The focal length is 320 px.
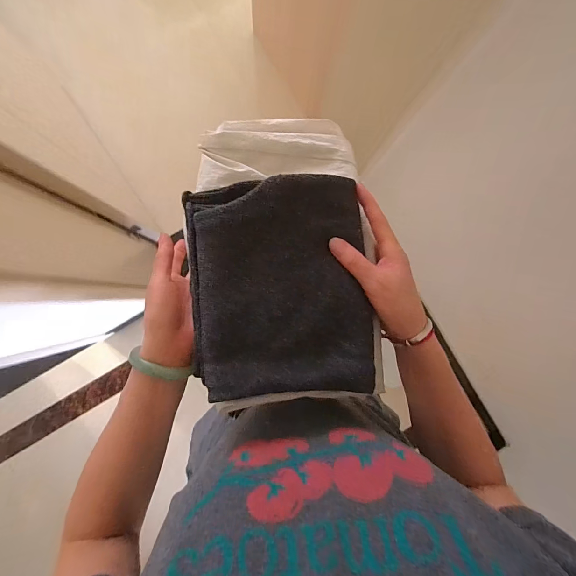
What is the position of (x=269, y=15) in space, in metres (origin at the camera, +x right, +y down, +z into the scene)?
(-0.068, -1.004, 1.161)

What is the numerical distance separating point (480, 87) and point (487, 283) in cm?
37.5

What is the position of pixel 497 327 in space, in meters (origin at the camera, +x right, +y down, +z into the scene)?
(0.391, 0.073, 0.588)

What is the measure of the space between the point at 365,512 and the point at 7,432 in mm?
1630

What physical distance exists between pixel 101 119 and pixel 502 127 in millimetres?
1714

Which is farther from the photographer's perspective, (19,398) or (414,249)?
(19,398)

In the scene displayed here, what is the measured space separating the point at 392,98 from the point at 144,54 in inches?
52.94

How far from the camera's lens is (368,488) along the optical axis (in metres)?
0.245

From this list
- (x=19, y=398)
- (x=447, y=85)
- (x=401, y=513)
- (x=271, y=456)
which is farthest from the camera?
(x=19, y=398)

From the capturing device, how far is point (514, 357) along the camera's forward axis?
21.65 inches

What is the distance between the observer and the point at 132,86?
1.529 metres

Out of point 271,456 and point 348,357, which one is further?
point 348,357

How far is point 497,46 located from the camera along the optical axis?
22.41 inches

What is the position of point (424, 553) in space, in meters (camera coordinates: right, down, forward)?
(0.087, 0.171, 0.203)

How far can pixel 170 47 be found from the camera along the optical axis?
4.834ft

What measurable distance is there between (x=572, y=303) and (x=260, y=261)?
450 millimetres

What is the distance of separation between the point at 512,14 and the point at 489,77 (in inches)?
3.63

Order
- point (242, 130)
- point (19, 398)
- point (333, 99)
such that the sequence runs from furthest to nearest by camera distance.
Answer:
point (19, 398), point (333, 99), point (242, 130)

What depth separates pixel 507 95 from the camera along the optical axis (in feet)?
1.859

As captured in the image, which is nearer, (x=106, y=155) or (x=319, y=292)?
(x=319, y=292)

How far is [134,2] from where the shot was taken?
144.3cm

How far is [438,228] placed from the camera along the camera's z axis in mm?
722

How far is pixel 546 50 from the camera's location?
506mm
